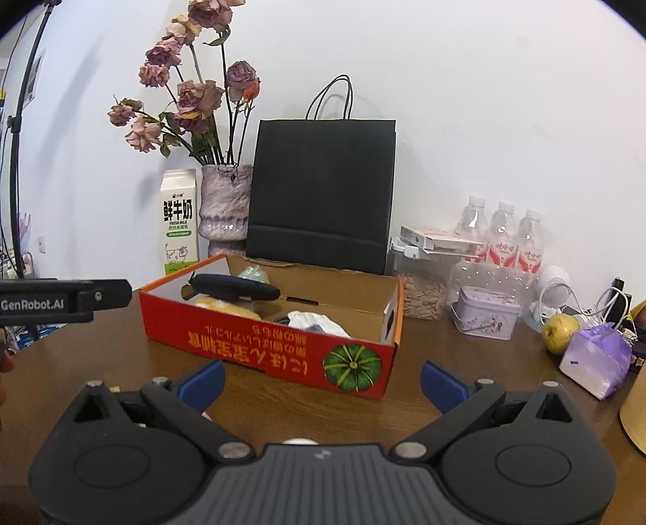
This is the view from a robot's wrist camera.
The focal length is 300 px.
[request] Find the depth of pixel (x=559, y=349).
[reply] 36.6 centimetres
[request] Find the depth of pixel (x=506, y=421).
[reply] 7.5 centimetres
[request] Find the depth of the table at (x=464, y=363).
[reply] 37.0 centimetres
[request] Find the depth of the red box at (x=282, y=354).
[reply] 30.4 centimetres
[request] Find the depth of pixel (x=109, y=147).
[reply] 69.9 centimetres
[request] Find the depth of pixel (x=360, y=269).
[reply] 49.0 centimetres
